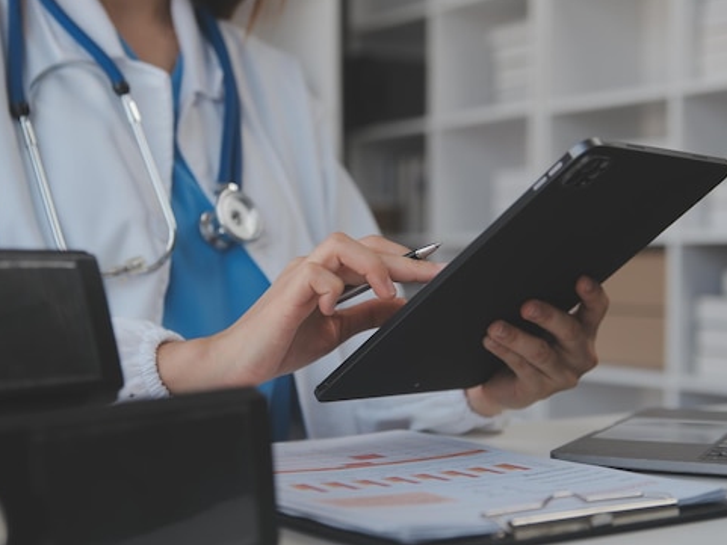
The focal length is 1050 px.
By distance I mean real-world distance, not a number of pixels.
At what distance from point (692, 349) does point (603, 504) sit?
2.06 metres

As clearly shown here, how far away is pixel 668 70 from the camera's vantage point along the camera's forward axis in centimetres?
291

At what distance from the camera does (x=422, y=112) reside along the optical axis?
139 inches

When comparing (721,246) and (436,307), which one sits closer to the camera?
(436,307)

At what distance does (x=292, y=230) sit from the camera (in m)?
1.37

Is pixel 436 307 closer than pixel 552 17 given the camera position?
Yes

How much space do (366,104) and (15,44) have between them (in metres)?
2.47

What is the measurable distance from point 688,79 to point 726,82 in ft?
0.42

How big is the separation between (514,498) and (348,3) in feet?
10.8

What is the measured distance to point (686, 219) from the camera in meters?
2.57

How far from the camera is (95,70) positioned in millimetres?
1256

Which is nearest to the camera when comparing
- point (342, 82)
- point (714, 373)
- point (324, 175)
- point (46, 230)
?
point (46, 230)

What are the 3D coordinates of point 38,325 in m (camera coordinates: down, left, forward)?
(0.02, 0.15, 0.49)

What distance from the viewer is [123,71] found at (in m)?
1.31

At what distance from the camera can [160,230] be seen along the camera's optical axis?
1229mm

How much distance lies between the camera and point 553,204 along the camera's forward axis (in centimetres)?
73

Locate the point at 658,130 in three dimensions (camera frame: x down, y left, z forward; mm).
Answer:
(-404, -838, 2979)

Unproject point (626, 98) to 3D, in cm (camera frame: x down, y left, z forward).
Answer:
(-45, -68, 271)

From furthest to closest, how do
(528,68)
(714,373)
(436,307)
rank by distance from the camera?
(528,68) > (714,373) > (436,307)

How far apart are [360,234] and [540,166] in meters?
1.52

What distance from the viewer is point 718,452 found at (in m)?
0.88

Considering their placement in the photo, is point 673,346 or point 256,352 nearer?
point 256,352

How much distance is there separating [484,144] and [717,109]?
0.91 metres
